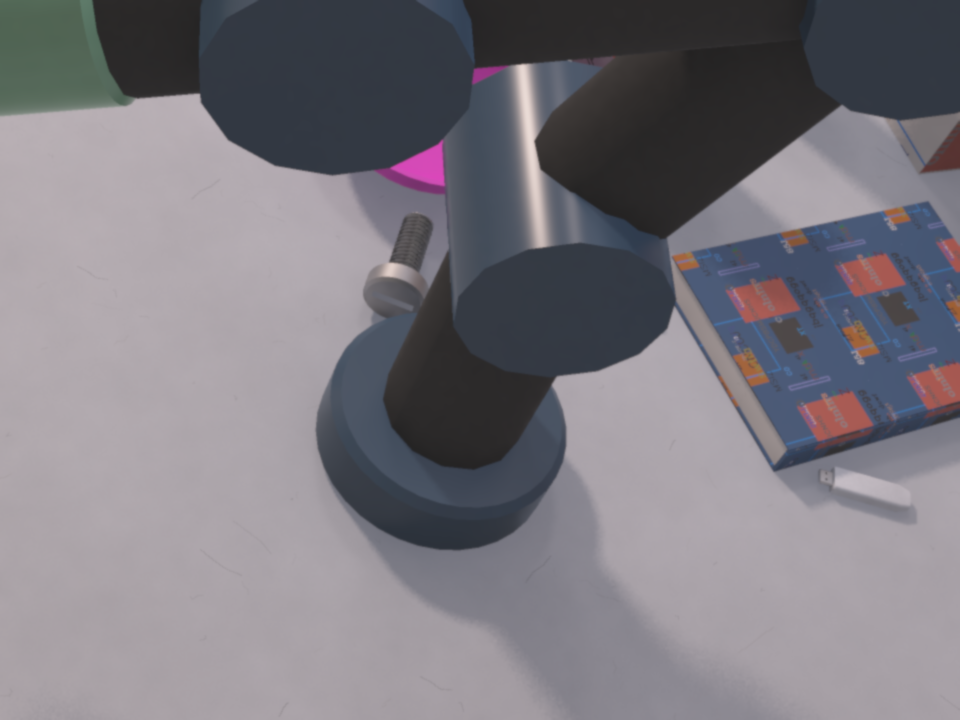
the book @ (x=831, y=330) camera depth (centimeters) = 97
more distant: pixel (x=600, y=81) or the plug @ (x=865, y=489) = plug @ (x=865, y=489)
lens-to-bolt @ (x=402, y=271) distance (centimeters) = 89
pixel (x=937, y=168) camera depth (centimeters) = 110
